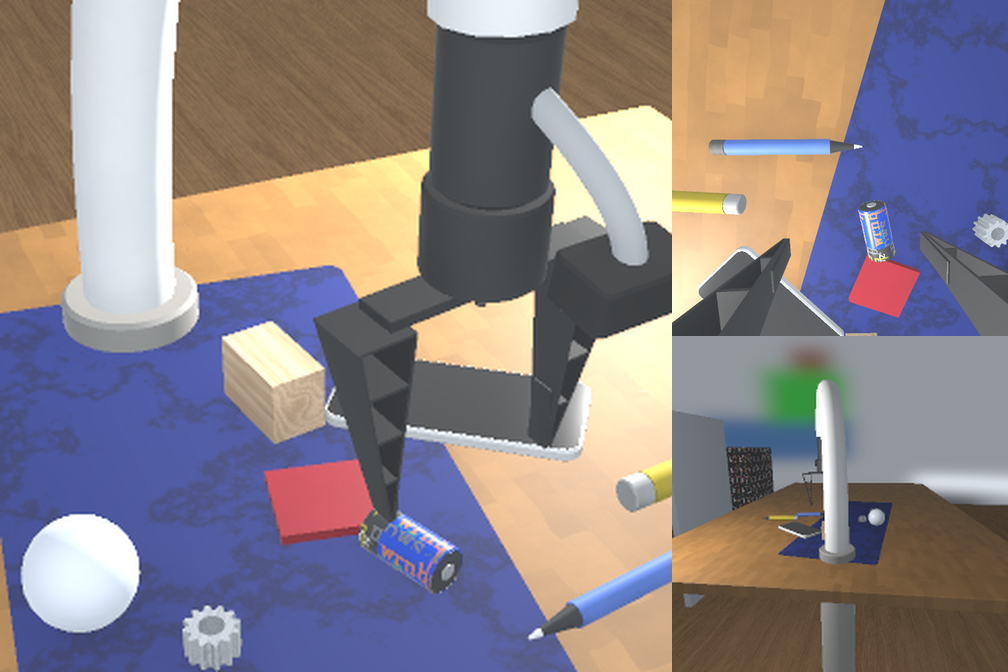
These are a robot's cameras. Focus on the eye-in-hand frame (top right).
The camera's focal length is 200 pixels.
[request] Range to the tile near (883,285) in meters? Answer in JSON.
[reply] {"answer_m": 0.212}
[request] Measure the straight-line distance from the tile near (883,285) to the spot at pixel (672,125). (Unit: meters) Answer in JSON.
[reply] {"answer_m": 0.259}
[request] The battery near (876,230) or the phone near (785,306): which one is nearer the camera? Answer in JSON.
[reply] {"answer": "battery"}
[request] Which of the marker near (777,147) and the spot at pixel (783,220) is at the front, depth-wise? Answer in JSON.
[reply] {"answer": "marker near (777,147)"}
[request] How far does the camera sit from the gear near (987,227) in meters? Answer in JSON.
[reply] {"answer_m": 0.192}
[request] Check whether the distance from the camera to the spot at pixel (1002,24) is below 0.09 m. Answer in JSON.
[reply] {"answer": false}
[request] Who's closer to the camera, the spot at pixel (881,318) or the spot at pixel (754,69)? Answer in JSON.
[reply] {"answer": "spot at pixel (754,69)"}
